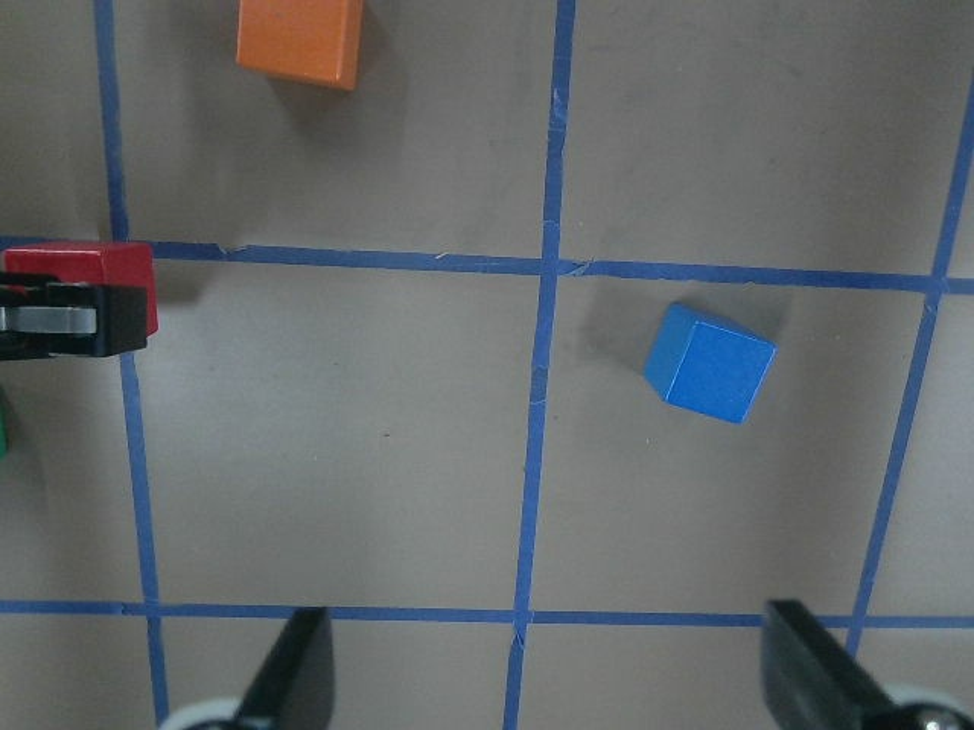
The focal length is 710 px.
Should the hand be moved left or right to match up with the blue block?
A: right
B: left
A: right
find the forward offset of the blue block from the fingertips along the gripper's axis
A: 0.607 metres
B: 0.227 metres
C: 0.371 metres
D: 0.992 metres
B: 0.227 metres
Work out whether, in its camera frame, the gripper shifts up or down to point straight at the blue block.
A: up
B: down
A: up
